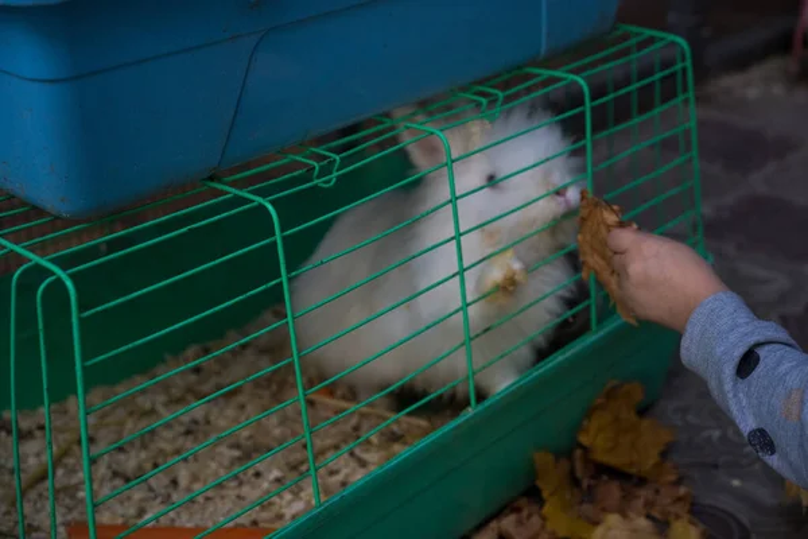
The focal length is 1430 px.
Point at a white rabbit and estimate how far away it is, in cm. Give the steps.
Pixel: (446, 264)
Opposite edges: (322, 375), (567, 143)
Size in pixels = sqrt((567 - 322)^2 + (375 - 143)^2) = 337 px
Real size: about 29.4 cm
Depth = focal length * real size / size in pixels = 1430 * 29.4 / 337 = 124.8 cm
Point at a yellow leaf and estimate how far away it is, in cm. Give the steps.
Pixel: (626, 435)
Opposite edges: (595, 400), (668, 481)
Size in pixels = sqrt((668 - 595)^2 + (481 - 400)^2) = 109 px
Real size: about 9.6 cm
Depth = focal length * real size / size in pixels = 1430 * 9.6 / 109 = 125.9 cm
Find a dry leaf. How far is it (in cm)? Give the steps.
Pixel: (598, 247)
Opposite edges: (586, 190), (626, 321)
Size in pixels = sqrt((626 - 586)^2 + (321 - 190)^2) = 137 px
Real size: about 10.7 cm
Depth = focal length * real size / size in pixels = 1430 * 10.7 / 137 = 111.7 cm
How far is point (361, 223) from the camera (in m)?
1.289
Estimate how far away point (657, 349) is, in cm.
131.9
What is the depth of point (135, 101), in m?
0.942
